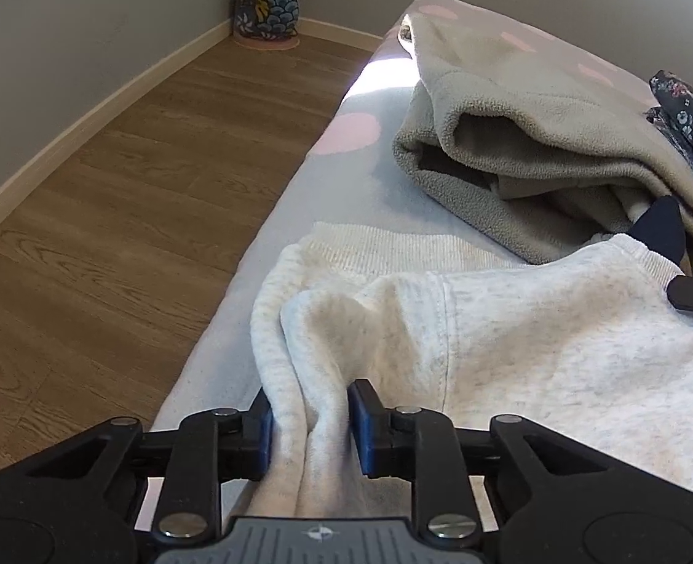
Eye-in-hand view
What's the distance from my viewpoint to the bed located at column 366, row 179?
[A] 292 mm [B] 514 mm
[A] 292 mm
What's the distance from my viewpoint to the spot at column 494, row 157?
[A] 245 mm [B] 56 mm [C] 117 mm
[A] 245 mm
What's the distance from my viewpoint to the spot at column 345, row 5?
[A] 1484 mm [B] 3112 mm
[A] 1484 mm
What's the distance from my viewpoint to the spot at column 109, row 192?
[A] 909 mm [B] 487 mm
[A] 909 mm
What's the distance from my viewpoint to the spot at column 171, row 46?
[A] 1164 mm [B] 584 mm [C] 147 mm [D] 294 mm
[A] 1164 mm
What's the distance from my viewpoint to the spot at column 42, row 335?
[A] 180 mm [B] 281 mm [C] 678 mm [D] 436 mm
[C] 678 mm
Q: distance between the bed located at column 366, row 179 and the spot at column 42, row 335?
[A] 1167 mm [B] 691 mm
[B] 691 mm
Find the distance between the spot at column 87, row 387 and the camera.
[A] 649 mm [B] 370 mm
[A] 649 mm
